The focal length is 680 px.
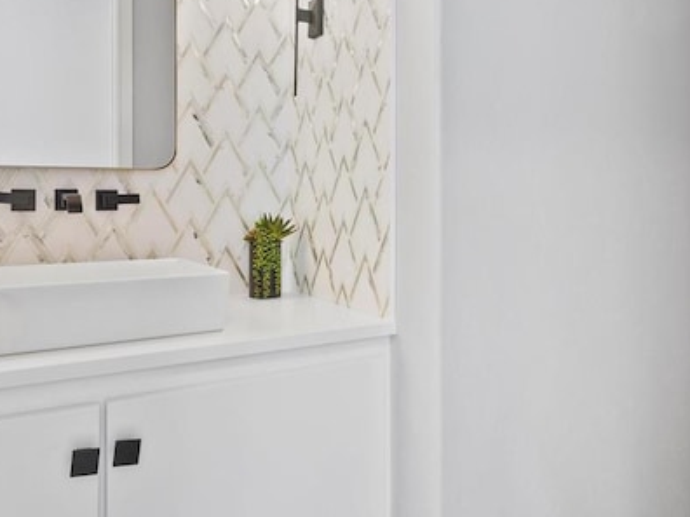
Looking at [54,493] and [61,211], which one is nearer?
[54,493]

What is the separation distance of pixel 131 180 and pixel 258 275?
0.41 metres

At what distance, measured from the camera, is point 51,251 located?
1.62 meters

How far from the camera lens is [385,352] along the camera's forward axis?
154 centimetres

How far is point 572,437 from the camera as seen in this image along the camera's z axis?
5.61ft

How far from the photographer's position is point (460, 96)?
145 cm

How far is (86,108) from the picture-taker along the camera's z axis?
5.39 feet

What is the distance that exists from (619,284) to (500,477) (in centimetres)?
61

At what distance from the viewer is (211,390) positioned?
4.30ft

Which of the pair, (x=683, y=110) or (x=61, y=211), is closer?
(x=61, y=211)

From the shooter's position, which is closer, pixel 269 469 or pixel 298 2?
pixel 269 469

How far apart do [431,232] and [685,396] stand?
3.53 feet

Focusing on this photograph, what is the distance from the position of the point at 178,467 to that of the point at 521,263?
87cm

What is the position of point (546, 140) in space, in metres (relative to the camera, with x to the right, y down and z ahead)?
(0.48, -0.28, 1.61)

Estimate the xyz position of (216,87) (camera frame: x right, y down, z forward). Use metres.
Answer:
(-0.35, -0.47, 1.81)

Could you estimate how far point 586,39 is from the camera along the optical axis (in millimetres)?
1682

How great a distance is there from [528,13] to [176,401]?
115 centimetres

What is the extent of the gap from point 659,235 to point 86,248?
5.02ft

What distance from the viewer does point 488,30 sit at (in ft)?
4.89

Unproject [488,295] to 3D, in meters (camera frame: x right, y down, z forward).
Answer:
(0.32, 0.08, 1.53)

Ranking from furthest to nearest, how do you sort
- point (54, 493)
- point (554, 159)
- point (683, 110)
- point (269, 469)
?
point (683, 110) > point (554, 159) > point (269, 469) > point (54, 493)

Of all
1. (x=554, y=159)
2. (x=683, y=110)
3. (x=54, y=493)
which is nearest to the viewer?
(x=54, y=493)

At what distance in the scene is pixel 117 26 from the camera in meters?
1.66
